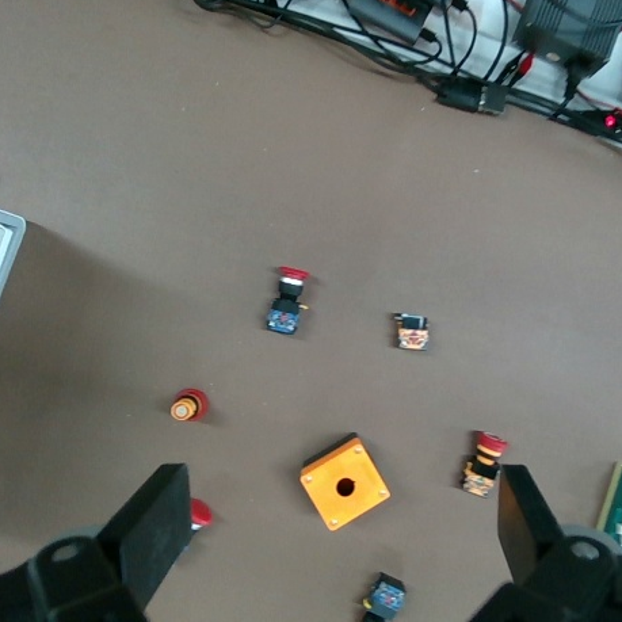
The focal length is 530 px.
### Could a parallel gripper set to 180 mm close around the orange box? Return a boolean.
true

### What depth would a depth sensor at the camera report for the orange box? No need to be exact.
599 mm

